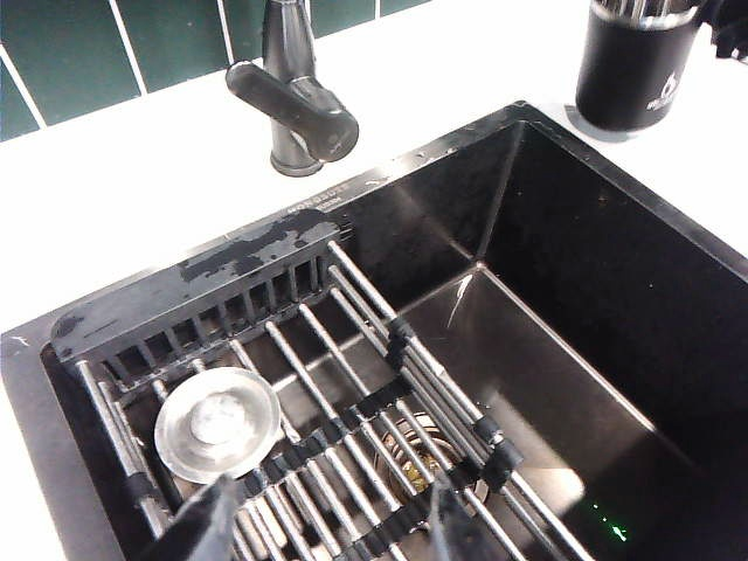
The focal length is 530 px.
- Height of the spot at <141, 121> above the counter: 43 millimeters
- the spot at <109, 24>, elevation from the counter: 115 millimeters
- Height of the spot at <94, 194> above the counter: 0 millimeters
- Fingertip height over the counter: 222 millimeters
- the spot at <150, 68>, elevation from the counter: 76 millimeters
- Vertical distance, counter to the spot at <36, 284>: 0 millimeters
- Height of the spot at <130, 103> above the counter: 55 millimeters
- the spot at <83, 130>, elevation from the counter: 48 millimeters
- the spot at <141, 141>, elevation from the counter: 25 millimeters
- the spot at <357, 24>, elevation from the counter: 53 millimeters
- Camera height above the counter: 321 millimeters
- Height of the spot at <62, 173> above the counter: 19 millimeters
